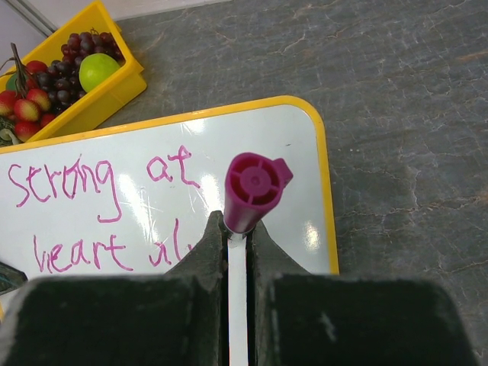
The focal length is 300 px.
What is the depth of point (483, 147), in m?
0.301
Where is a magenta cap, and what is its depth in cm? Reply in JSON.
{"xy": [256, 179], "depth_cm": 6.9}
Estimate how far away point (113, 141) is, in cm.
23.5
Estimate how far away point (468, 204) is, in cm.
28.6
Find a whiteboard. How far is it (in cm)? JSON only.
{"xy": [116, 200], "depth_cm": 24.5}
